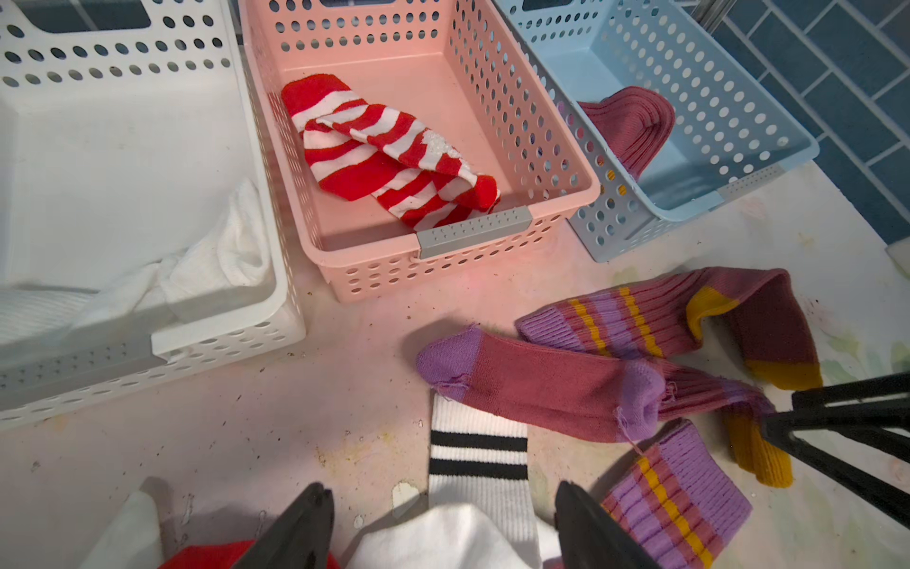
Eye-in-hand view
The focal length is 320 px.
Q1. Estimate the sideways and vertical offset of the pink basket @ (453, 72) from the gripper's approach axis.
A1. 0.4 in right, 5.8 in up

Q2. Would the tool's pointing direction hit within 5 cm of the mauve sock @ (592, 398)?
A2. no

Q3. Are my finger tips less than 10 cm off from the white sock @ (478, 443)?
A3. no

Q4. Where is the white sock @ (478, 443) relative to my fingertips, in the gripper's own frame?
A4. 1.0 in right, 4.0 in down, 4.0 in forward

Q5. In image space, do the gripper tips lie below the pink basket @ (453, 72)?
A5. yes

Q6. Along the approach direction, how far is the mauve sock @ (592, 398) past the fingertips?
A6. roughly 4.7 in

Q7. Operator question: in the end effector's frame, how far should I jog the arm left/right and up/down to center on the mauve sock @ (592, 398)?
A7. 4.3 in right, 3.0 in down

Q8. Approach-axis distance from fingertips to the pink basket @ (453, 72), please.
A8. roughly 15.3 in

